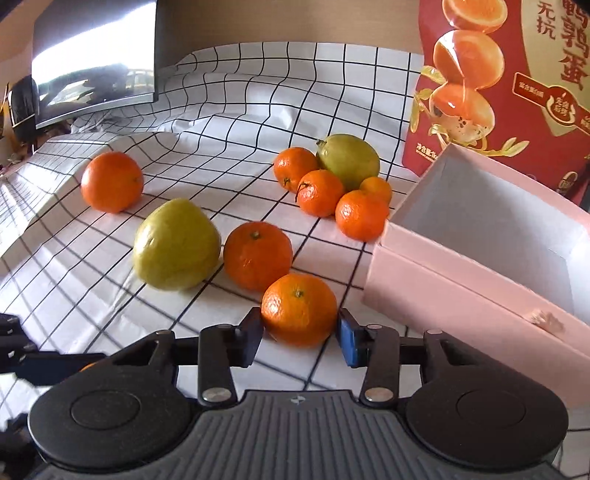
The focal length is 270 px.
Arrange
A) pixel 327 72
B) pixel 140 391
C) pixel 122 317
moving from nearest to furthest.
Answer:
1. pixel 140 391
2. pixel 122 317
3. pixel 327 72

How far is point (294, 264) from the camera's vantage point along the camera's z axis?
0.213 meters

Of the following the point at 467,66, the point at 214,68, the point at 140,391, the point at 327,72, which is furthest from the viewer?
the point at 214,68

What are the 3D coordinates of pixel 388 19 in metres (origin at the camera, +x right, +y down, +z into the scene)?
(0.127, -0.321, 0.270)

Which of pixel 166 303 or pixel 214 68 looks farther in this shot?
pixel 214 68

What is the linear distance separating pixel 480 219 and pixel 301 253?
0.206 metres

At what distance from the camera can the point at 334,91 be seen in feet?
1.209

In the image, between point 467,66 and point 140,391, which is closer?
point 140,391

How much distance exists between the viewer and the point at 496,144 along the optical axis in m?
0.224

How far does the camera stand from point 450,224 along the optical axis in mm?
251

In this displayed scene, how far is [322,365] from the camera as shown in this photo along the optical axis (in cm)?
15.1

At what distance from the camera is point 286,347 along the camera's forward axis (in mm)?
160

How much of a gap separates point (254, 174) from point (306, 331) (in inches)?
9.72

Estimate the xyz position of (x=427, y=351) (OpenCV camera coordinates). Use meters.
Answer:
(0.041, 0.032, 0.077)

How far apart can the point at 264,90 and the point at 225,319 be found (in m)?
0.338

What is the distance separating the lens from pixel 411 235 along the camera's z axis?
0.134m

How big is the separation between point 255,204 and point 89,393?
0.801ft

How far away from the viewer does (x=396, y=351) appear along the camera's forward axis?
77mm

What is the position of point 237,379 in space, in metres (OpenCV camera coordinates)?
(-0.034, 0.074, 0.143)

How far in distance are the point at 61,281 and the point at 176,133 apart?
325mm

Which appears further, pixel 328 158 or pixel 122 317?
pixel 328 158

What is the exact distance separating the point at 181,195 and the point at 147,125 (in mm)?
319

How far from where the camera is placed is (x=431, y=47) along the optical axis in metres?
0.229
